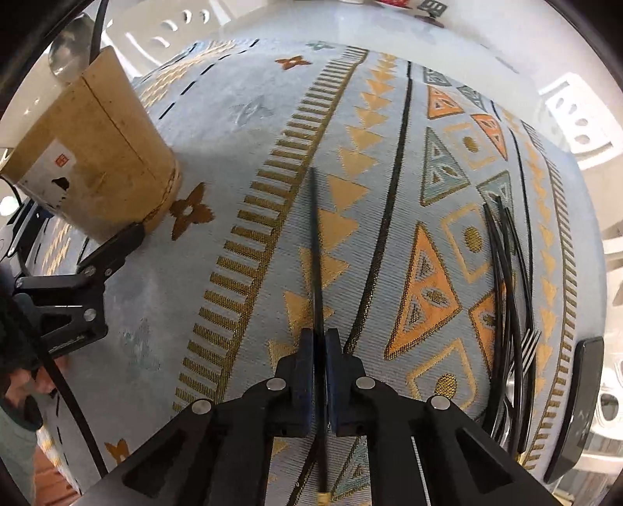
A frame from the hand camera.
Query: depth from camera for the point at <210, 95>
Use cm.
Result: About 16.5 cm from the camera.
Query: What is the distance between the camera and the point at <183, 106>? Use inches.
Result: That's 6.4 in.
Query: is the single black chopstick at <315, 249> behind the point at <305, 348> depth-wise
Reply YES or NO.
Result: YES
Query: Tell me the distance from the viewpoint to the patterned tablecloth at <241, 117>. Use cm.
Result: Its depth is about 15.6 cm.
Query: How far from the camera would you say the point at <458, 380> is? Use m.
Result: Roughly 0.113 m.
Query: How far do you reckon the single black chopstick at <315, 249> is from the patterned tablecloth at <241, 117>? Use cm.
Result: My estimate is 12.9 cm.
